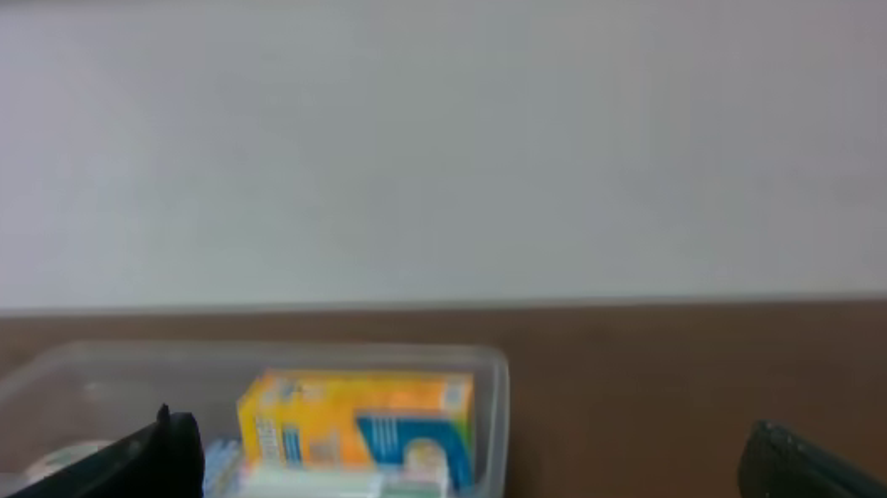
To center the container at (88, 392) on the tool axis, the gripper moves 266 millimetres left and 168 millimetres down.
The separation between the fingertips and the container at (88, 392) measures 390 millimetres.
